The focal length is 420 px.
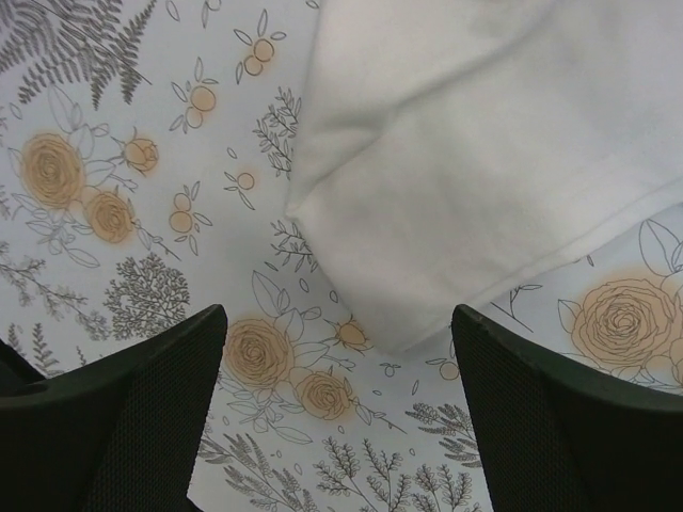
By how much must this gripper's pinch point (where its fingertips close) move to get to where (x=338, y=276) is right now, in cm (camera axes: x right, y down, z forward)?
(0.0, -1.2, 5.0)

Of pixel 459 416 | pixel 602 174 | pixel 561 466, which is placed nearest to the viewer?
pixel 561 466

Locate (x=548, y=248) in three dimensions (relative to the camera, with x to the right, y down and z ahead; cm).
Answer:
(8.7, -0.5, 17.6)

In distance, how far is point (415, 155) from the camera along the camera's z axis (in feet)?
0.592

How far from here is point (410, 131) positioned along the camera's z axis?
0.587 feet

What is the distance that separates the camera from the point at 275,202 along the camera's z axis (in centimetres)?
19.8

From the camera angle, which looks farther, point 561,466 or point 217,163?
point 217,163

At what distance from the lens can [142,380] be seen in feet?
0.291

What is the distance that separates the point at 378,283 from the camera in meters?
0.196

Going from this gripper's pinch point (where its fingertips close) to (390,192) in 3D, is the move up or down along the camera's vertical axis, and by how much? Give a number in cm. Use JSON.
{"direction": "up", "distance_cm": 4.9}

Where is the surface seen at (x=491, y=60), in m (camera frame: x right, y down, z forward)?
(0.060, -0.080, 0.166)

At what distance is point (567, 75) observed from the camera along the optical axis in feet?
0.530

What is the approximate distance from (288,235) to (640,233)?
0.150m

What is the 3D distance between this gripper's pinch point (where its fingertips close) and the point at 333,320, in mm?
56

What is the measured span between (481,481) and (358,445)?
6.3 cm

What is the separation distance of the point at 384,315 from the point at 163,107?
0.146 m

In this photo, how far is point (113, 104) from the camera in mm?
206

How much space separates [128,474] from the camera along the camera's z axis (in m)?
0.083

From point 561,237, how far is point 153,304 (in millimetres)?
203

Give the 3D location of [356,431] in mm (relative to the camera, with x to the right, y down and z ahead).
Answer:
(8, 88, 214)

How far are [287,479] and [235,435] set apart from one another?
0.038 metres

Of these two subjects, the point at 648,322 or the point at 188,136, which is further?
the point at 188,136

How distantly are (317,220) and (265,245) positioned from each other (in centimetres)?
3.0

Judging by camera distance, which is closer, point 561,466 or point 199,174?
point 561,466

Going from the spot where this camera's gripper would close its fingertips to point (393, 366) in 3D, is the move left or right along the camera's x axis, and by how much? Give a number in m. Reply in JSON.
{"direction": "right", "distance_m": 0.026}

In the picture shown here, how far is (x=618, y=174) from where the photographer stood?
16.5 cm

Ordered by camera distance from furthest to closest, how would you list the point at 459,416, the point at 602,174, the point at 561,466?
the point at 459,416 → the point at 602,174 → the point at 561,466
